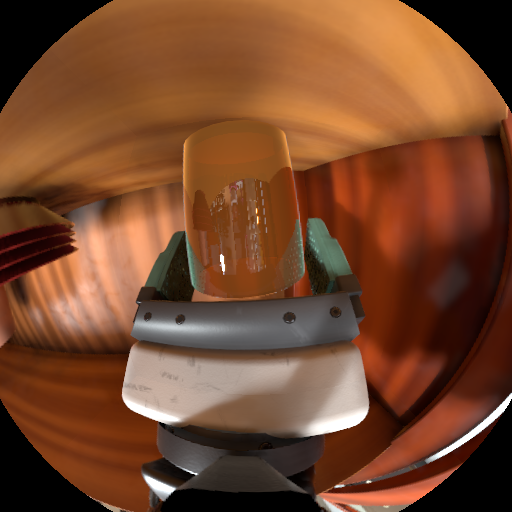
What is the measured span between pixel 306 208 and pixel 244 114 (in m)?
0.17

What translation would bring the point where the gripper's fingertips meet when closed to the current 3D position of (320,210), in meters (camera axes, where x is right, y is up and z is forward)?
(0.083, 0.044, 0.064)

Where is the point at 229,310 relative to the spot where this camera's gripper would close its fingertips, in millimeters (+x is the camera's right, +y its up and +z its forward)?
(-4, -30, -65)

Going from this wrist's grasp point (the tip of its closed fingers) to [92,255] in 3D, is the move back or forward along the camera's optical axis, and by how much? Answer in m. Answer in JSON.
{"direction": "forward", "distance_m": 0.042}

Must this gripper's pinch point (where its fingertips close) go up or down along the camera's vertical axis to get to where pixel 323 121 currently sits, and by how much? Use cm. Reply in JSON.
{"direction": "up", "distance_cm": 6.3}

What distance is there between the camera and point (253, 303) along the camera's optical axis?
0.07 m

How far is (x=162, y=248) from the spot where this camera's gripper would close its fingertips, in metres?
0.14

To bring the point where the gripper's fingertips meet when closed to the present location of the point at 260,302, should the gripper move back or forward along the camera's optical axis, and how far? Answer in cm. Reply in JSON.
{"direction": "back", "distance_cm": 6.4}

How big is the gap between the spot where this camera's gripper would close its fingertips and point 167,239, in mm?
131

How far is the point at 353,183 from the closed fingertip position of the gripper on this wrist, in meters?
0.11

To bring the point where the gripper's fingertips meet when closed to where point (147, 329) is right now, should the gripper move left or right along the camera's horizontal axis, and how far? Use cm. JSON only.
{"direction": "left", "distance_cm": 4.0}

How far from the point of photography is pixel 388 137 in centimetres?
7.4

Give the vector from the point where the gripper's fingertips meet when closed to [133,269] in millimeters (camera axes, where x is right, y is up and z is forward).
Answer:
(-159, -27, 68)

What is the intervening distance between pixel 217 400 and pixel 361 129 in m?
0.14

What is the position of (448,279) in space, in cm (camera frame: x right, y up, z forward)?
(12.5, -1.5, 6.5)

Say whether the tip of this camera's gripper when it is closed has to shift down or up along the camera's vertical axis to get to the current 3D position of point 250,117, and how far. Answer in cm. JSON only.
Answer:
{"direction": "up", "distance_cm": 5.8}

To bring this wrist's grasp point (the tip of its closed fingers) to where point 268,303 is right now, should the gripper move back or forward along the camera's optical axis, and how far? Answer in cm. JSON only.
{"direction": "back", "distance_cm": 6.5}

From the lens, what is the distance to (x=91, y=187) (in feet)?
0.34

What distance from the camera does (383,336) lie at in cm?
12.3

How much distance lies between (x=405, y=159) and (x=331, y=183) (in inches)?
3.54
